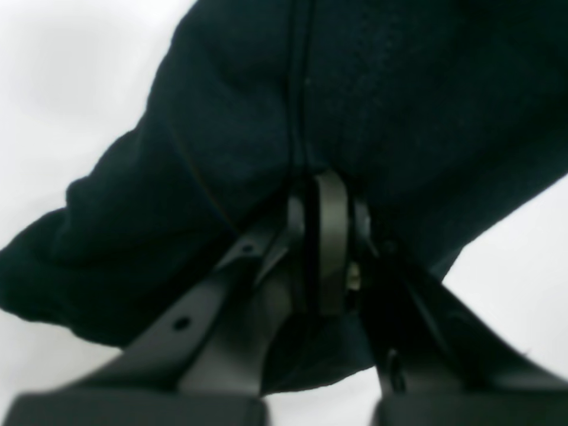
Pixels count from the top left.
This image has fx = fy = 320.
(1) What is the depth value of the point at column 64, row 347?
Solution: ~16.5 cm
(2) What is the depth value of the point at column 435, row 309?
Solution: ~6.2 cm
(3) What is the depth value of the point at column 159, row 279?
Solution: ~11.9 cm
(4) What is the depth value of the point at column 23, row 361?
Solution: ~17.6 cm
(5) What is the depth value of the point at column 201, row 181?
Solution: ~10.2 cm
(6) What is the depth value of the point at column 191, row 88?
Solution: ~9.2 cm
